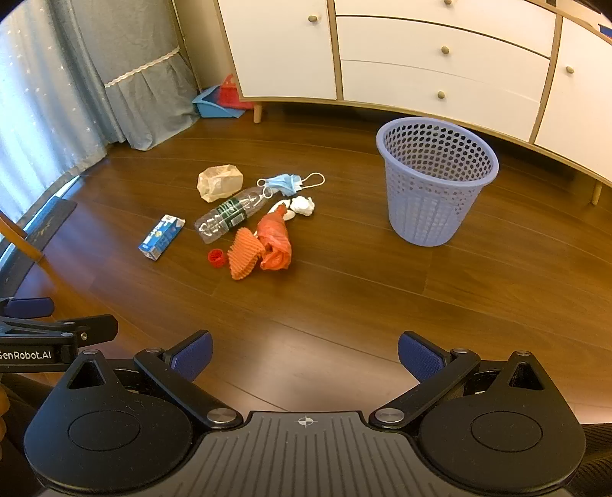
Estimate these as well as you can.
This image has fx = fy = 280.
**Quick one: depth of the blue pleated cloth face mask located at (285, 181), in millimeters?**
Close to 684 millimeters.

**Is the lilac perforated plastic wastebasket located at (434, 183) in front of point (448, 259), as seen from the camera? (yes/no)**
yes

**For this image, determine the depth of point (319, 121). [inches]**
Depth: 37 inches.

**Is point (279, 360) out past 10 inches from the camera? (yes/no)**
yes

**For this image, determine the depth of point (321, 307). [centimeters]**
53 centimeters, roughly.

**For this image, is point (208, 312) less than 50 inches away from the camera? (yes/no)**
yes

